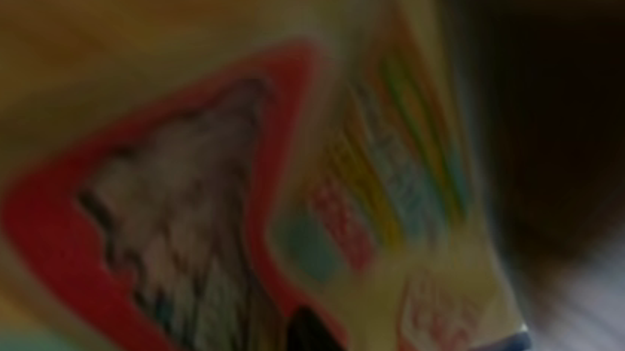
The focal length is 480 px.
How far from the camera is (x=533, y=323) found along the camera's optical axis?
0.164 metres

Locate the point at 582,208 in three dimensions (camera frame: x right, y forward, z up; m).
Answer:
(0.064, 0.126, -0.008)

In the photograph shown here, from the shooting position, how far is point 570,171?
0.123 meters

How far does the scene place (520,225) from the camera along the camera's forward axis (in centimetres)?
14.5

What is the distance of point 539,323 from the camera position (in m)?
0.162

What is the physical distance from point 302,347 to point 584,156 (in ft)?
0.267

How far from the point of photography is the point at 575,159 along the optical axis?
0.120m

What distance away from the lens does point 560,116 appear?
0.117 m

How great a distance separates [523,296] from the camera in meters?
0.159

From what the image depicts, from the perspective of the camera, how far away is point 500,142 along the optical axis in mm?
133

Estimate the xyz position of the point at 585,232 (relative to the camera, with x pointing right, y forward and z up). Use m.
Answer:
(0.067, 0.129, -0.014)

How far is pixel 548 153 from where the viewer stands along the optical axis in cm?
12.5

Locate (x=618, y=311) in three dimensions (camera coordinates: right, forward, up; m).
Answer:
(0.077, 0.135, -0.034)
